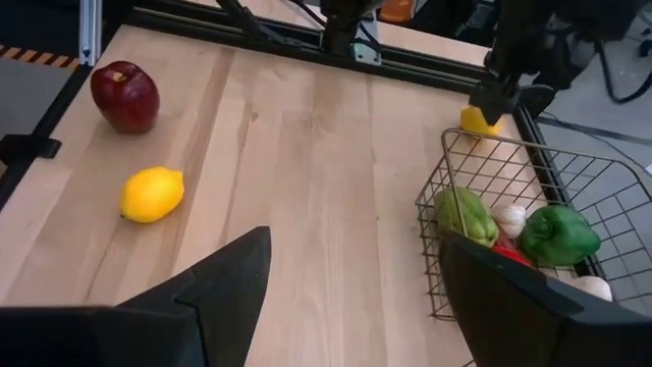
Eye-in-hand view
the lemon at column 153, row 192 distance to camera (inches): 13.5
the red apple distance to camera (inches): 14.6
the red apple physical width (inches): 2.7
